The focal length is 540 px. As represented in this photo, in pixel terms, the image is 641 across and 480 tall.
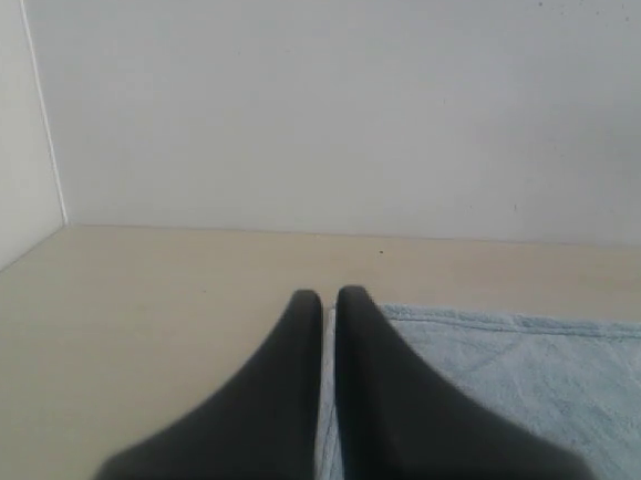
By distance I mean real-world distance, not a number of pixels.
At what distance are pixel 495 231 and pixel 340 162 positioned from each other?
0.213 meters

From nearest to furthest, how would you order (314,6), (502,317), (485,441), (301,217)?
(485,441) < (502,317) < (314,6) < (301,217)

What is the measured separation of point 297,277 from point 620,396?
32.7 centimetres

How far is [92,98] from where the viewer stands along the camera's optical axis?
0.686m

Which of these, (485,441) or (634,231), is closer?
(485,441)

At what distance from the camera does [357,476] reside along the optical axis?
80mm

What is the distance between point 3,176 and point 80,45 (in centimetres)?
18.0

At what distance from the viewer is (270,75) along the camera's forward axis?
2.090 feet

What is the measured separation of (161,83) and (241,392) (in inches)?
25.61

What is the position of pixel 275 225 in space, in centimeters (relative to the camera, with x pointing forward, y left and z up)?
(72.8, 6.1, 2.0)

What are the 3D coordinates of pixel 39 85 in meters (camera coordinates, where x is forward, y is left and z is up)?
(0.689, 0.355, 0.195)

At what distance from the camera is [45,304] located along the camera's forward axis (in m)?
0.580

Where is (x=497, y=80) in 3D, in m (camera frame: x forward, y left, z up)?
(0.598, -0.197, 0.178)

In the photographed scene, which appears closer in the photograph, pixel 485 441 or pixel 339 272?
pixel 485 441

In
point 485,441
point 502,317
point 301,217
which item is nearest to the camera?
point 485,441

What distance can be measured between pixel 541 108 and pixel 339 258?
286mm

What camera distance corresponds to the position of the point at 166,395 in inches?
17.54

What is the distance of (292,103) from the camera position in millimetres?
648

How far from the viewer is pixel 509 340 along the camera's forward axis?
1.625 feet

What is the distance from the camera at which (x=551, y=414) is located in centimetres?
41.1

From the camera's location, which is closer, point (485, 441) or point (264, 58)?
point (485, 441)

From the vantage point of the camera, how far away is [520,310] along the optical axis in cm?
53.8

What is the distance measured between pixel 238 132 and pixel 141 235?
0.198m
